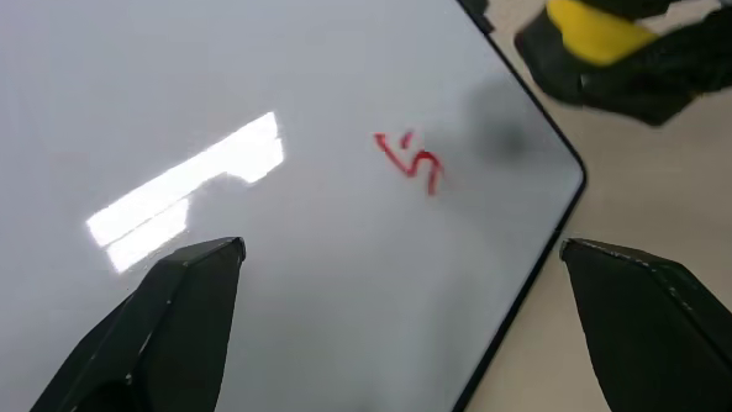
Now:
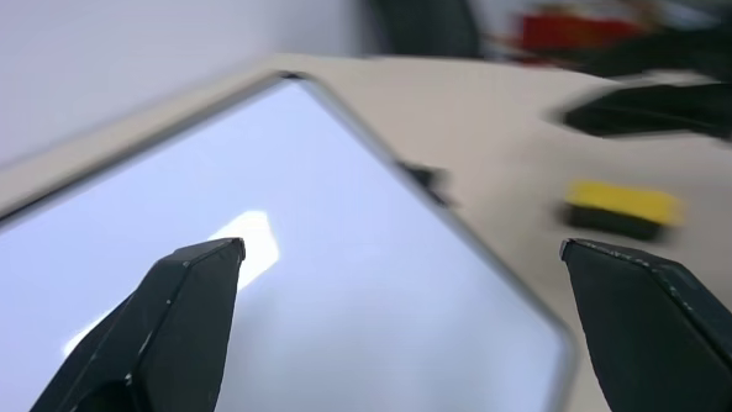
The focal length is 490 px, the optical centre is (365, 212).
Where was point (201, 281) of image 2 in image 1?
on the gripper
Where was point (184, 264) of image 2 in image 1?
on the gripper
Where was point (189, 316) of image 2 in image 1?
on the gripper
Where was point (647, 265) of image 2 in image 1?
on the gripper
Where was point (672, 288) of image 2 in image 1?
on the gripper
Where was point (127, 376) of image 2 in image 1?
on the gripper
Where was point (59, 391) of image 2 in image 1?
on the gripper
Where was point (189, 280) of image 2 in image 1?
on the gripper
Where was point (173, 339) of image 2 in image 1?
on the gripper
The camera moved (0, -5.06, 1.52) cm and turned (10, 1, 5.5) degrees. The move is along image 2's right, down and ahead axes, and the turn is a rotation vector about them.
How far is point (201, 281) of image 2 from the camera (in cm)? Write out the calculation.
Same point in image 1: it moves with the camera, so can't triangulate
Depth ≈ 7.9 cm
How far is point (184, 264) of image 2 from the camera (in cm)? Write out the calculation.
Same point in image 1: it moves with the camera, so can't triangulate
Depth ≈ 7.6 cm
